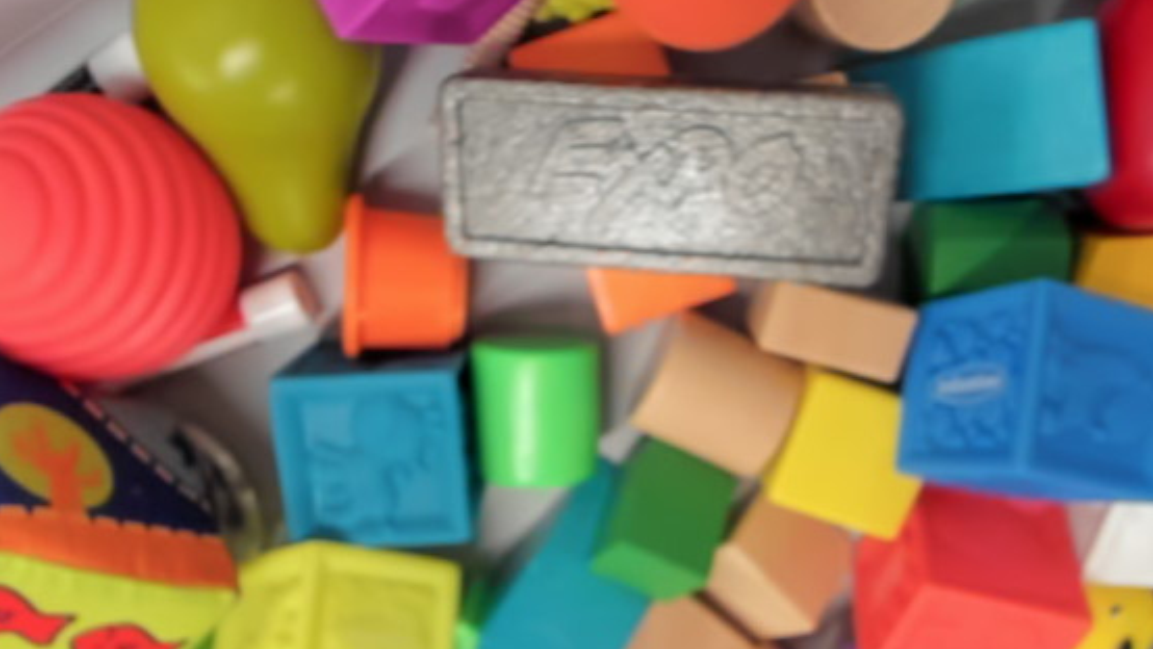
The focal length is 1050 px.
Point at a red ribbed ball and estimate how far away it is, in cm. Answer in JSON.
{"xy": [100, 221], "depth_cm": 27.5}
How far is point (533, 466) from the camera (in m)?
0.33
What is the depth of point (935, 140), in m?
0.31
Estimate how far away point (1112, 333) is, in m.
0.29
